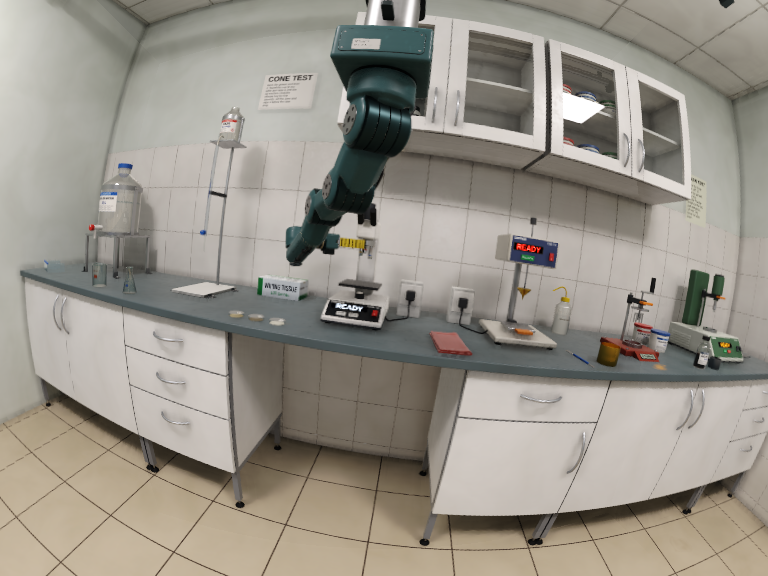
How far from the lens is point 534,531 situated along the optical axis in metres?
1.010

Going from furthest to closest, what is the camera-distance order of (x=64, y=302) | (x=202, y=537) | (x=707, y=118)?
(x=707, y=118) → (x=64, y=302) → (x=202, y=537)

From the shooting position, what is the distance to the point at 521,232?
1438 mm

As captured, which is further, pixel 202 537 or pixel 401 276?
pixel 401 276

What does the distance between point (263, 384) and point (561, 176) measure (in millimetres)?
1632

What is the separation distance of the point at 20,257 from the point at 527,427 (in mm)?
2520

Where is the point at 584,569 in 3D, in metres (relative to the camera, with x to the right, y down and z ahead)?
(0.799, 1.122, 0.807)

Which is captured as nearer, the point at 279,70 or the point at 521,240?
the point at 521,240

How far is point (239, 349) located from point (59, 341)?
3.588 ft

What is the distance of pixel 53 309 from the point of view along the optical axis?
99.4 cm

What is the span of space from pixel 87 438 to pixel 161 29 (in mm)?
2603

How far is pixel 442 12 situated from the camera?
1.319 metres

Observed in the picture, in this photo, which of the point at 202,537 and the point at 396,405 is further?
the point at 396,405

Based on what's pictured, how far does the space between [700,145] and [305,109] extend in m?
2.368

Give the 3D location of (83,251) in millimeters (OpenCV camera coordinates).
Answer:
(-1953, -237, 1524)

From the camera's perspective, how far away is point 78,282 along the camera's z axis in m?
1.052

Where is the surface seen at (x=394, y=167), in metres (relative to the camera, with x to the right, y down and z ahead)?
(0.048, -0.551, 1.450)

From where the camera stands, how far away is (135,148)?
1547mm

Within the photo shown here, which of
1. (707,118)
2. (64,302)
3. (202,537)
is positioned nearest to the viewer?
(202,537)

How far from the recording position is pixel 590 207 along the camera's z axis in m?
1.389

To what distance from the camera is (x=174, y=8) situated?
133.0 centimetres

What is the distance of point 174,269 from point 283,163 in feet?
2.820

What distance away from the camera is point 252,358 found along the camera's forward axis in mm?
1173
